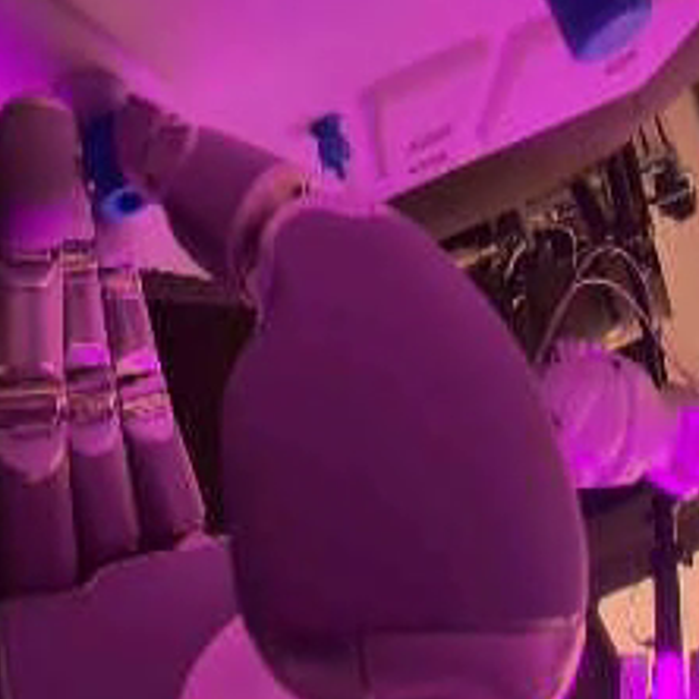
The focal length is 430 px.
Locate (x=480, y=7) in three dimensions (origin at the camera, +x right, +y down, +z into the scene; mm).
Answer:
(50, -89, 126)

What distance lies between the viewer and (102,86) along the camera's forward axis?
0.090m

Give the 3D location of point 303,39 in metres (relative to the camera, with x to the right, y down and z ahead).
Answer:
(-0.010, -0.072, 0.111)

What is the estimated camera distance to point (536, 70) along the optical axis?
0.181 metres

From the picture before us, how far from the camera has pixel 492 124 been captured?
230mm

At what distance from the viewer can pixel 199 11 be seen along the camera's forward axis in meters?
0.083

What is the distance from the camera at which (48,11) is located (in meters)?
0.060

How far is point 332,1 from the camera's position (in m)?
0.099

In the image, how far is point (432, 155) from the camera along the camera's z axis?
240 mm

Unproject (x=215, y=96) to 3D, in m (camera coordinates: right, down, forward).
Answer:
(-0.039, -0.064, 0.119)

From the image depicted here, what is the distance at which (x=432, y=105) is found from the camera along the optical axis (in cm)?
17.3

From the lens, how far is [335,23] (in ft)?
0.358

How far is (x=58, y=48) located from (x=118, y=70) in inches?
0.75
